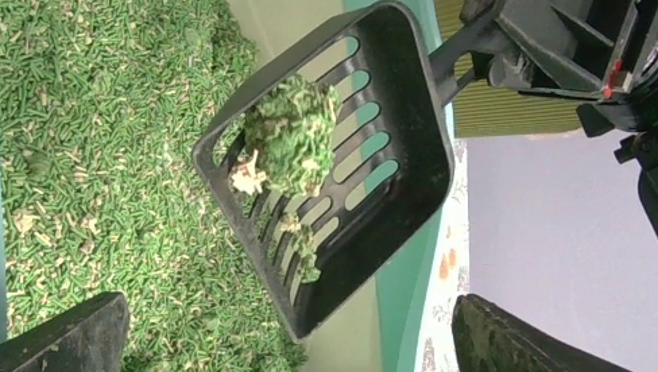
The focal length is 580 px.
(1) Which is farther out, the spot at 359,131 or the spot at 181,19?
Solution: the spot at 181,19
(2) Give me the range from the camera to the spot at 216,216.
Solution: 37 cm
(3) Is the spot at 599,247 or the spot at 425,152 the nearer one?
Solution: the spot at 425,152
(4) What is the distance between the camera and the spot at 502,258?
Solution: 88 cm
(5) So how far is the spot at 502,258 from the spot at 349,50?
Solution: 71 cm
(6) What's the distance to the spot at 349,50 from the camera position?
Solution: 24 cm
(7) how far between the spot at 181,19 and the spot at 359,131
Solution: 17 cm
